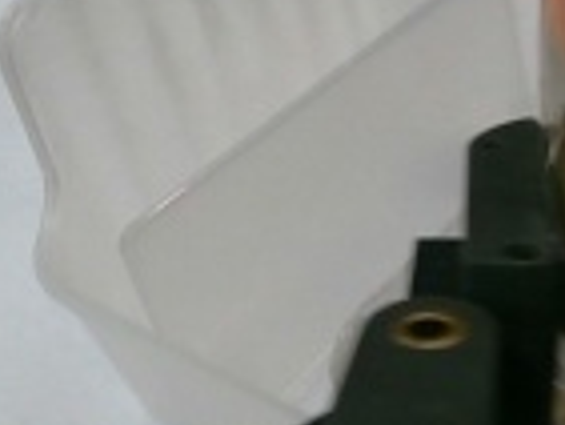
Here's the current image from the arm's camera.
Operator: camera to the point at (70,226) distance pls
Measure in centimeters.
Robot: 18.0 cm
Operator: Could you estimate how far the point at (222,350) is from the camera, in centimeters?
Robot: 18.1 cm
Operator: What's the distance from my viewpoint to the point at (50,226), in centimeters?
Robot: 17.8 cm
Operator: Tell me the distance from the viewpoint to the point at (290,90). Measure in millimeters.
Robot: 214 mm
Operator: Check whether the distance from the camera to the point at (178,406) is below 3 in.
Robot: no
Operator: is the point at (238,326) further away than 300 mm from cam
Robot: no
